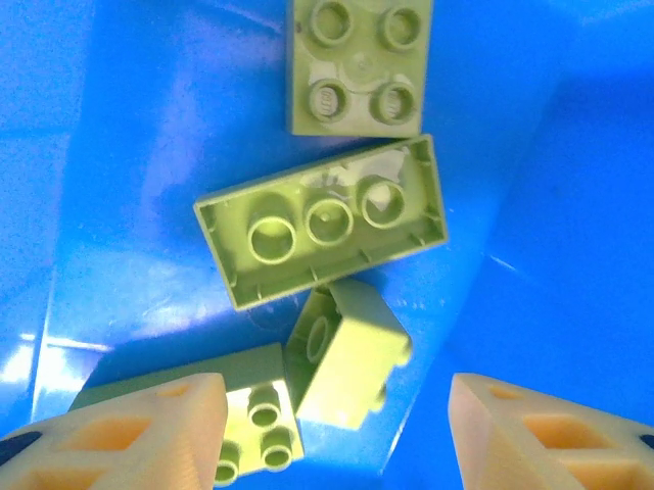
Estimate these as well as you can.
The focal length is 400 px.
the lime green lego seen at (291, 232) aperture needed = 3.1 cm
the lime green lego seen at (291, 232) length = 6.2 cm
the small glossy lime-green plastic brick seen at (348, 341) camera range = 10.0 cm
